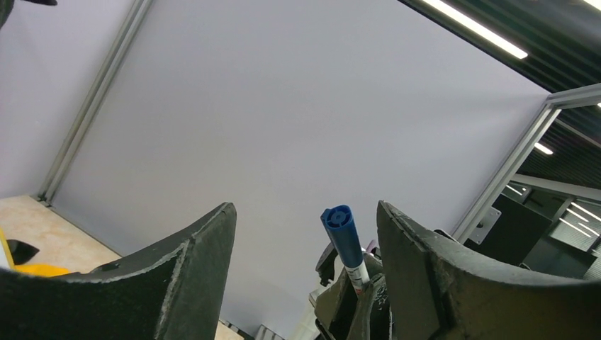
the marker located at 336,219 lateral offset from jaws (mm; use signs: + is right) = 12
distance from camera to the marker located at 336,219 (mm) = 120
